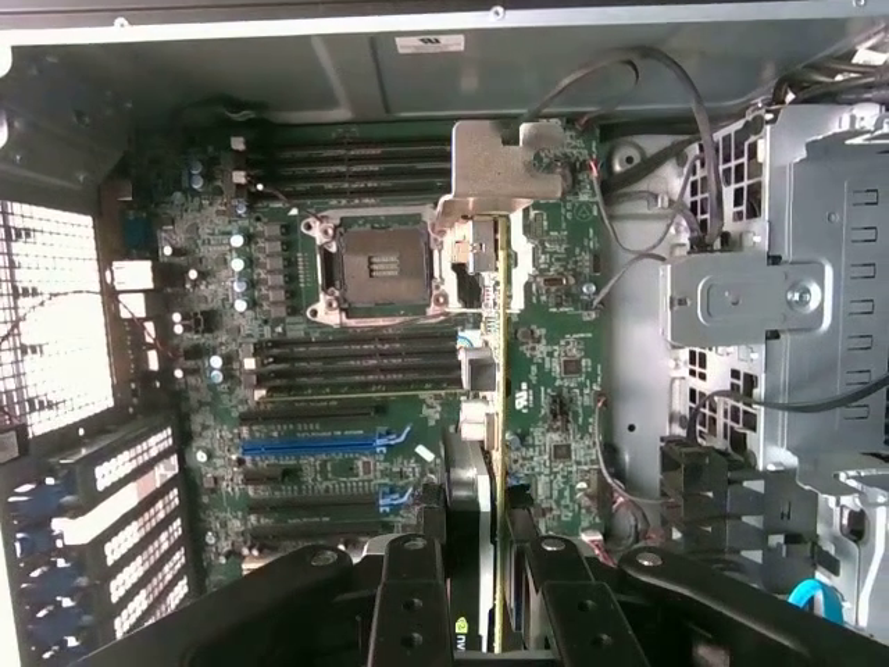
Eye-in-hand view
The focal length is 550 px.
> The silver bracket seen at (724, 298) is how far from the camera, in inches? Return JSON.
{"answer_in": 11.2}
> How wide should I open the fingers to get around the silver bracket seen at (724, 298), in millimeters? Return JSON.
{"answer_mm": 47}
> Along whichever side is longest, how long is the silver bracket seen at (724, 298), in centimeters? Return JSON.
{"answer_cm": 8.8}
